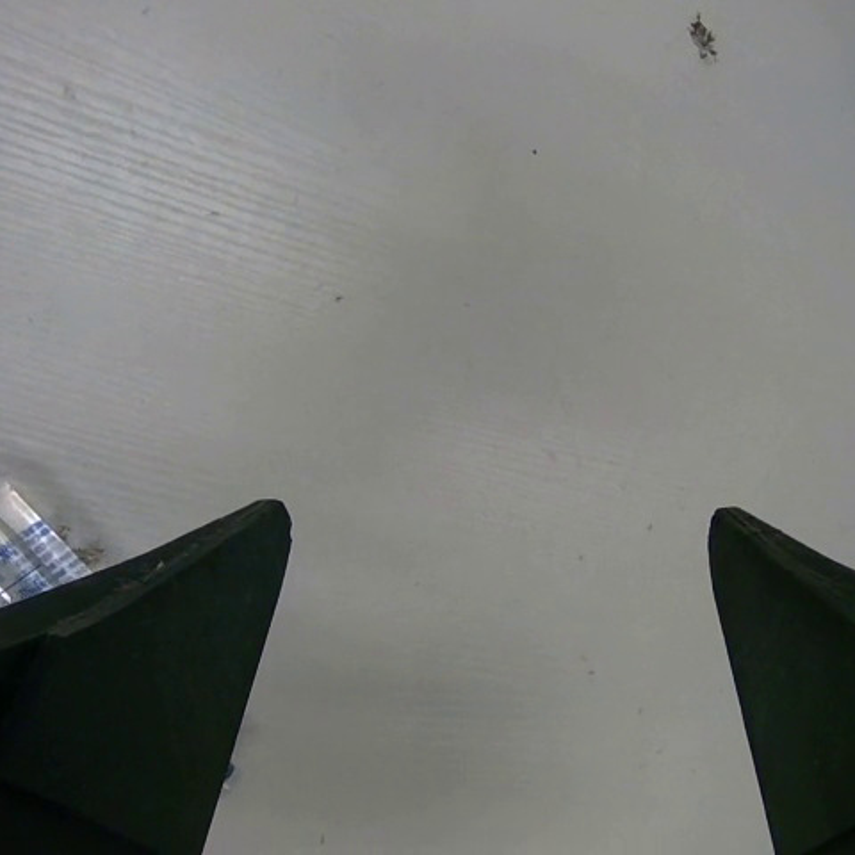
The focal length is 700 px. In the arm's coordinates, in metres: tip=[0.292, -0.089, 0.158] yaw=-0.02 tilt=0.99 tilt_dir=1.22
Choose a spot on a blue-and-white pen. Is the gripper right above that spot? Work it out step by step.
Blue-and-white pen: pixel (4, 542)
Spot straight below the gripper: (350, 489)
Offset right in the picture ≈ -0.111 m
Offset up in the picture ≈ -0.014 m
Picture right, in the arm's axes = (cos(yaw), sin(yaw)) = (cos(-0.02), sin(-0.02)) = (1.000, -0.020)
Picture up, in the arm's axes = (-sin(yaw), cos(yaw)) = (0.020, 1.000)
Move = offset right × picture right + offset up × picture up = -0.111 × (1.000, -0.020) + (-0.014) × (0.020, 1.000) = (-0.111, -0.012) m
New position = tip + move = (0.292, -0.089) + (-0.111, -0.012) = (0.181, -0.101) m
Distance to move = √((-0.111)² + (-0.012)²) = 0.112 m
Lined up (within 0.02 m)? 0.112 ≥ 0.02, so no
